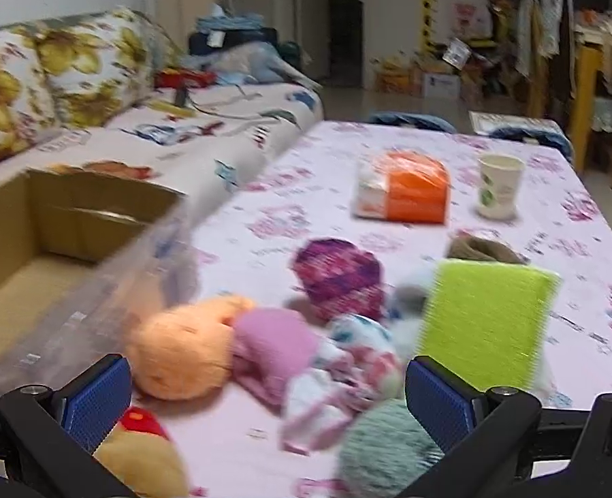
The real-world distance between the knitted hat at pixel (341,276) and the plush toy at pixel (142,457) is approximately 23.0 centimeters.
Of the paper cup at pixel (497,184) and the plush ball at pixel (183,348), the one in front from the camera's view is the plush ball.
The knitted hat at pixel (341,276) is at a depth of 42.8 centimeters.
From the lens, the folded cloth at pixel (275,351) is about 35.5 centimeters away.
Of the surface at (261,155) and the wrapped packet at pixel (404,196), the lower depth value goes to the wrapped packet at pixel (404,196).
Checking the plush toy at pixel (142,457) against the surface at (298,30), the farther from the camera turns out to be the surface at (298,30).
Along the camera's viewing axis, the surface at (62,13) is 161.9 centimeters out.
